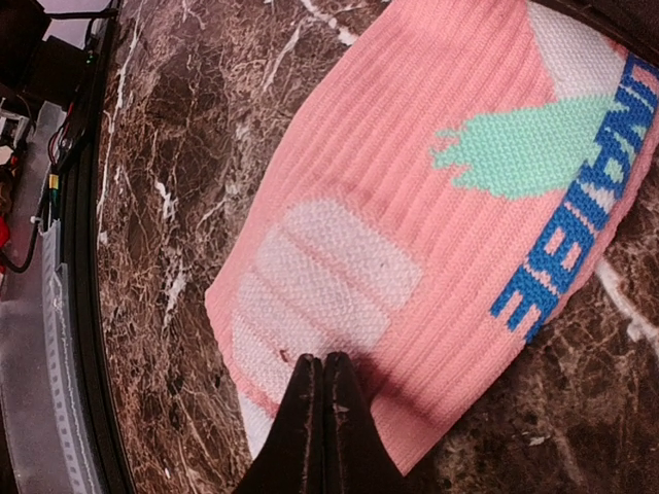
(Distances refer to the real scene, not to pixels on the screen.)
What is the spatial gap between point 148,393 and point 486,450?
14.8 cm

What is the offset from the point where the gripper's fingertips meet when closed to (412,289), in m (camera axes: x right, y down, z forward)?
(0.022, -0.020, 0.003)

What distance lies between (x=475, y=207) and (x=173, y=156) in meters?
0.146

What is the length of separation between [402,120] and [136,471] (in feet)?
0.690

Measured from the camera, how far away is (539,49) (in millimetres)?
70

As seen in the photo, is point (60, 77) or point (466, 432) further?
point (60, 77)

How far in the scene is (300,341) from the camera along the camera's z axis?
0.098 metres

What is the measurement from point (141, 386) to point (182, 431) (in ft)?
0.123

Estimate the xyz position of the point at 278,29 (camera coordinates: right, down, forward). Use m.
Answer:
(-0.019, -0.101, 0.141)

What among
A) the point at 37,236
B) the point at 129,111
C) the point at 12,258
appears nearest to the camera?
the point at 129,111

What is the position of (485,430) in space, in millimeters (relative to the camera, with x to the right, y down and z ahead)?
(42, 47, 75)

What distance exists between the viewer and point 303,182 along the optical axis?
0.105 m

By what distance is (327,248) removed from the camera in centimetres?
9.7

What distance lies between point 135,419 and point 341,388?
0.150 m

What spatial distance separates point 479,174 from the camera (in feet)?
0.255

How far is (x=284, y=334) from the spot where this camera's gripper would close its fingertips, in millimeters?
24

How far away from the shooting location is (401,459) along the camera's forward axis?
0.082 m

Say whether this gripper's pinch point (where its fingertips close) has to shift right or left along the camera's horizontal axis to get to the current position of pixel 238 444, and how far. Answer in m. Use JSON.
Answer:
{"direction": "left", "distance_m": 0.031}

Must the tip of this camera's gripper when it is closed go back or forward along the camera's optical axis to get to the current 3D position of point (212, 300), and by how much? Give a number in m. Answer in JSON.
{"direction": "forward", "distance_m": 0.041}

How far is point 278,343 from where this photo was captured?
0.333 ft

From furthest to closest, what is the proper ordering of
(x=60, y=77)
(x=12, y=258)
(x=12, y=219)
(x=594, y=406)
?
(x=12, y=219) → (x=12, y=258) → (x=60, y=77) → (x=594, y=406)

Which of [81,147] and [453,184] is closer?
[453,184]

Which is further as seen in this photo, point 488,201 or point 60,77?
point 60,77

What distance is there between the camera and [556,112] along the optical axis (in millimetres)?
67

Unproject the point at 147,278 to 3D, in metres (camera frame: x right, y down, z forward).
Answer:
(-0.085, 0.015, 0.160)

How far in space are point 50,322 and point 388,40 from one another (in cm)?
31.4

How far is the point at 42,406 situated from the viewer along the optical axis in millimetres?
243
